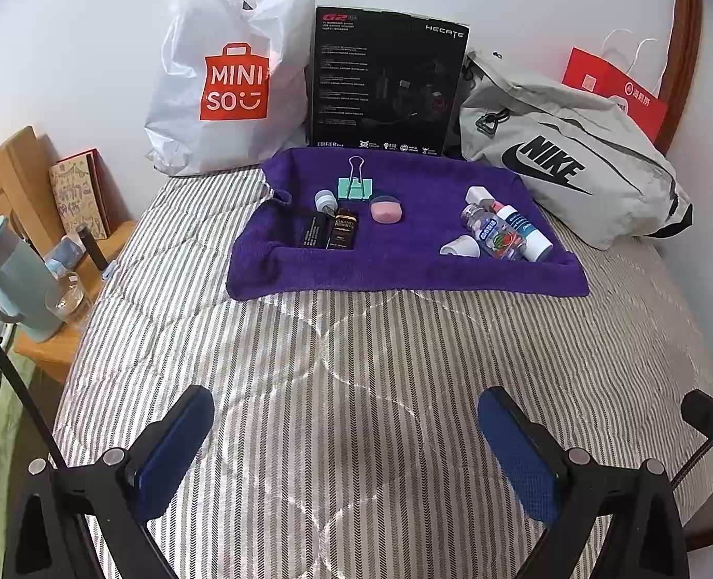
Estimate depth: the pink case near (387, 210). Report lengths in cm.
34.3 centimeters

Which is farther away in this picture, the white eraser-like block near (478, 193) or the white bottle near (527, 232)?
the white eraser-like block

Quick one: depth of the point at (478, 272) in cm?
28.5 centimeters

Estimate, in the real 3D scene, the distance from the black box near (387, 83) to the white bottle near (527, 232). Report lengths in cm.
27.6 centimeters

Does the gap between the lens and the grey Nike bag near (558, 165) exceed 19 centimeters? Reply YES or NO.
YES

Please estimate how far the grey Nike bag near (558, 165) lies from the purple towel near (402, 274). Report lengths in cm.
30.0 centimeters

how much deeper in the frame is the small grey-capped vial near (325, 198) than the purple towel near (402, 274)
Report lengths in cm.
5.5 centimeters

